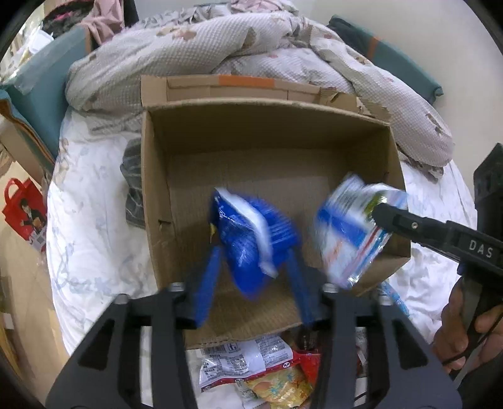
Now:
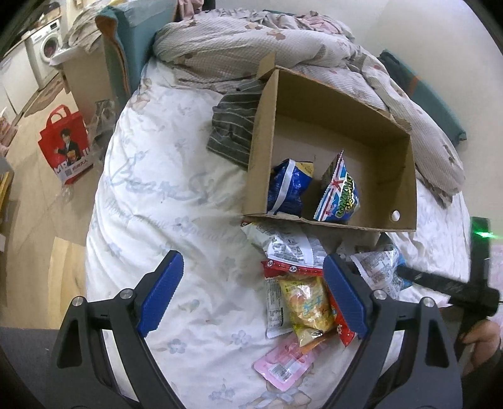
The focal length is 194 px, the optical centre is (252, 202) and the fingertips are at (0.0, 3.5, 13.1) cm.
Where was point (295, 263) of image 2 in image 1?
[240, 376]
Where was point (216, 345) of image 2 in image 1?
out of view
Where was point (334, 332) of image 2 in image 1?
[310, 397]
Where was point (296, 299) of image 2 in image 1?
[260, 387]
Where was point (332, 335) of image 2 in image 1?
[308, 400]
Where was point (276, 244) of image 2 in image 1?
[209, 368]
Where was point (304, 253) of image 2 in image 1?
[249, 363]
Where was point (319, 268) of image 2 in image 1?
[276, 365]
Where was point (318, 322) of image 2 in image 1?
[290, 399]
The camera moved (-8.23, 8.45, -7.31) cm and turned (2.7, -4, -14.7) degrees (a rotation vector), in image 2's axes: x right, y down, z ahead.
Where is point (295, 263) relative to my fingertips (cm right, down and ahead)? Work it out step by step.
Same point in image 1: (240, 376)
Lens distortion: too large to triangulate
Depth by eye ≈ 18.0 cm
Right of the camera ≈ 4.2 cm
Down from the camera ≈ 6.0 cm
Offset = (right, down, depth) - fingertips = (4.2, 6.0, 18.0) - (0.0, 3.5, 13.1) = (4.2, 2.5, 4.9) cm
Would closing now pinch that exact spot? no
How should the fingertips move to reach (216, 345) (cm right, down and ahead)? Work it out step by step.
Same point in image 1: out of view, so can't triangulate
Depth by eye ≈ 18.1 cm
Right of the camera ≈ -4.3 cm
Down from the camera ≈ 17.0 cm
Offset = (right, down, depth) - fingertips = (-4.3, 17.0, 18.1) - (0.0, 3.5, 13.1) = (-4.3, 13.5, 5.0) cm
Would closing now pinch that exact spot? no
